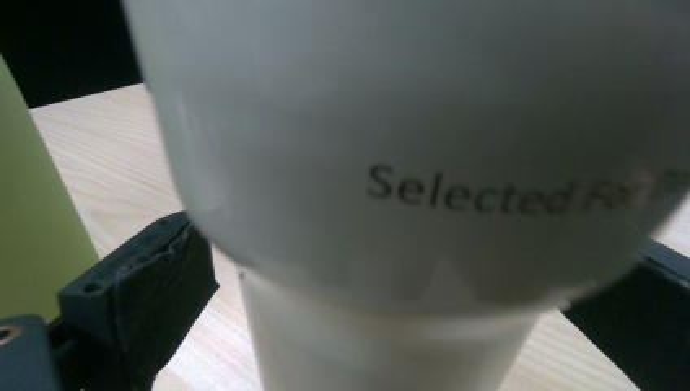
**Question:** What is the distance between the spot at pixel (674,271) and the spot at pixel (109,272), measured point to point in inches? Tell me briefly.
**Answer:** I get 4.0 inches.

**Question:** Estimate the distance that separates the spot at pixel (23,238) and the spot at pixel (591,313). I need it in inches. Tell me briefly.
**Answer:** Close to 8.1 inches.

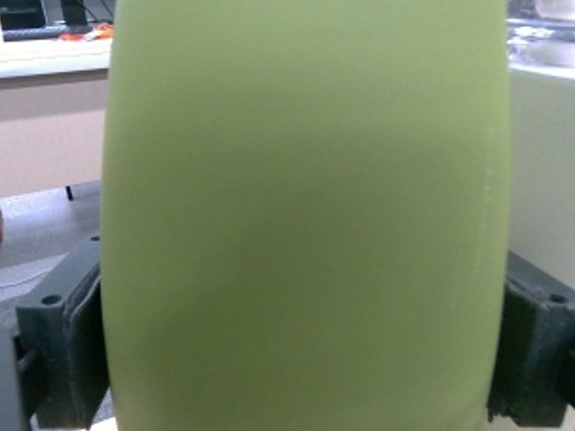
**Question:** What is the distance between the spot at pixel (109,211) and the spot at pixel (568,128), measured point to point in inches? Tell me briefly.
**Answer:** I get 3.4 inches.

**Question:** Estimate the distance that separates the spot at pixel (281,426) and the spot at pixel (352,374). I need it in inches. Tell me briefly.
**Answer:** Close to 0.5 inches.

